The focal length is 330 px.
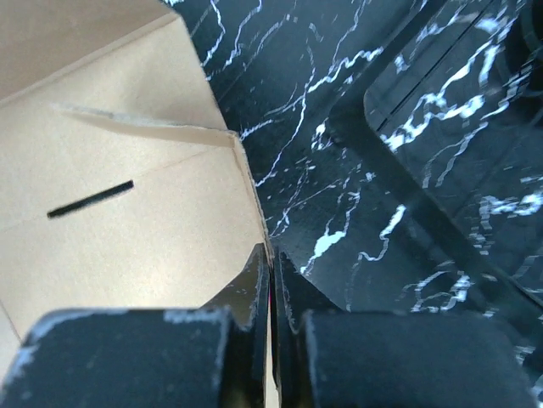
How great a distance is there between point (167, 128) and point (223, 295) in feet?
0.43

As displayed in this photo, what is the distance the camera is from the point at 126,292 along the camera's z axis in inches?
8.15

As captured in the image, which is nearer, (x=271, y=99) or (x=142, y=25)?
(x=142, y=25)

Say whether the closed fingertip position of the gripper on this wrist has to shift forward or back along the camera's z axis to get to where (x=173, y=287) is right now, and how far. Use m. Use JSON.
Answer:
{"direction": "forward", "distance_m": 0.056}

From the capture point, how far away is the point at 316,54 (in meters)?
0.24

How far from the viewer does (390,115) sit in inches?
10.01

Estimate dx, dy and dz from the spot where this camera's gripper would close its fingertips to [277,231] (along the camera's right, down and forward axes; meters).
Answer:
(0.004, -0.002, 0.097)

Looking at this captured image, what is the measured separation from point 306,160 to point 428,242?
126 mm

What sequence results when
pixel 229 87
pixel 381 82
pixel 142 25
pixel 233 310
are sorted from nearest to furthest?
pixel 233 310 → pixel 142 25 → pixel 229 87 → pixel 381 82

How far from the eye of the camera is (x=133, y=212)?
0.667 feet

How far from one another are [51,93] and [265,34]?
0.14 metres

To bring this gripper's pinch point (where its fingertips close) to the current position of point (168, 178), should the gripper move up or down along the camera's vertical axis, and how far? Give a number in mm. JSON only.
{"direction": "up", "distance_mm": 37}

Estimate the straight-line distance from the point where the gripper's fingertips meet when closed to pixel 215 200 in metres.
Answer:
0.06

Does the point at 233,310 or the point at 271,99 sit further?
the point at 271,99

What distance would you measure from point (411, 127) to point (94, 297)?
10.06 inches

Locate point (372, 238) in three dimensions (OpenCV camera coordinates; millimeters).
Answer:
(78, 24, 263)

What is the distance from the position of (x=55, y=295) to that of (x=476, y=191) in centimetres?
32.4

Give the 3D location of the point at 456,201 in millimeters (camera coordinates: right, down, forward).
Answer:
(152, -5, 276)

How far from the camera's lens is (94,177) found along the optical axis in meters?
0.20

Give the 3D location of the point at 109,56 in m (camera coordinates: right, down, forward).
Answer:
(-0.096, -0.088, 0.191)

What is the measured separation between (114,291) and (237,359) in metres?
0.19

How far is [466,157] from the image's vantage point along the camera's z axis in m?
0.27

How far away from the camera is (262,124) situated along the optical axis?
23.5 centimetres

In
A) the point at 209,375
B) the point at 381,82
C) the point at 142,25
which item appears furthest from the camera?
the point at 381,82

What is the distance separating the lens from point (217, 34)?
0.22 metres

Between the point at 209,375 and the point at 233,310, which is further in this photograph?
the point at 233,310

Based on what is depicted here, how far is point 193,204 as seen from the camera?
20.0 centimetres
